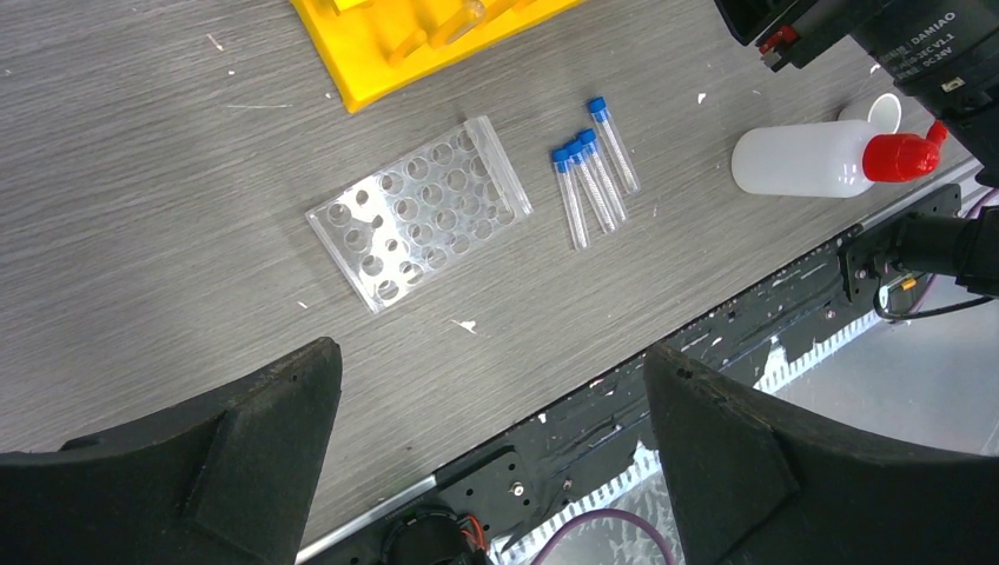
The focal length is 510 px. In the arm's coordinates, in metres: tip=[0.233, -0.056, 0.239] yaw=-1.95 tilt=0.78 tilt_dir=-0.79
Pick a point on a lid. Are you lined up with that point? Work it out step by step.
Lid: at (900, 153)
Spot straight below the gripper: (381, 265)
Error right in the image ≈ 0.337 m
Error up in the image ≈ 0.074 m
Image right, in the arm's axes = (cos(yaw), sin(yaw)) = (cos(-1.95), sin(-1.95)) = (-0.370, -0.929)
Image up, in the arm's axes = (-sin(yaw), cos(yaw)) = (0.929, -0.370)
Move = error right * image right + error up * image up = 0.337 * (-0.370, -0.929) + 0.074 * (0.929, -0.370) = (-0.056, -0.340) m
Target = tip + move = (0.233, -0.056) + (-0.056, -0.340) = (0.177, -0.396) m
Length of the move = sqrt((-0.056)^2 + (-0.340)^2) = 0.345 m
Lined up (within 0.02 m)? 0.345 >= 0.02, so no
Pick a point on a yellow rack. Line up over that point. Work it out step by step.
Yellow rack: at (386, 41)
Spot straight below the gripper: (381, 265)
Error right in the image ≈ 0.009 m
Error up in the image ≈ 0.139 m
Image right, in the arm's axes = (cos(yaw), sin(yaw)) = (cos(-1.95), sin(-1.95)) = (-0.370, -0.929)
Image up, in the arm's axes = (-sin(yaw), cos(yaw)) = (0.929, -0.370)
Move = error right * image right + error up * image up = 0.009 * (-0.370, -0.929) + 0.139 * (0.929, -0.370) = (0.126, -0.060) m
Target = tip + move = (0.233, -0.056) + (0.126, -0.060) = (0.359, -0.116) m
Length of the move = sqrt(0.126^2 + (-0.060)^2) = 0.140 m
Lined up already (within 0.02 m)? 0.140 >= 0.02, so no
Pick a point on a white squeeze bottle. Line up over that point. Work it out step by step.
White squeeze bottle: at (809, 159)
Spot straight below the gripper: (381, 265)
Error right in the image ≈ 0.325 m
Error up in the image ≈ 0.073 m
Image right, in the arm's axes = (cos(yaw), sin(yaw)) = (cos(-1.95), sin(-1.95)) = (-0.370, -0.929)
Image up, in the arm's axes = (-sin(yaw), cos(yaw)) = (0.929, -0.370)
Move = error right * image right + error up * image up = 0.325 * (-0.370, -0.929) + 0.073 * (0.929, -0.370) = (-0.052, -0.329) m
Target = tip + move = (0.233, -0.056) + (-0.052, -0.329) = (0.181, -0.385) m
Length of the move = sqrt((-0.052)^2 + (-0.329)^2) = 0.333 m
Lined up already (within 0.02 m)? 0.333 >= 0.02, so no
